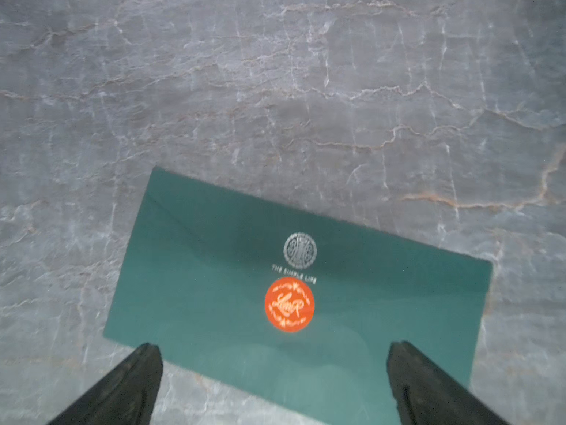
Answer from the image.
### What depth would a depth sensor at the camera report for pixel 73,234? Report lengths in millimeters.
161 mm

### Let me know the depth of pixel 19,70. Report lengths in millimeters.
177 mm

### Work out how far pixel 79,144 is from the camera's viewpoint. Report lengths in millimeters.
168 mm

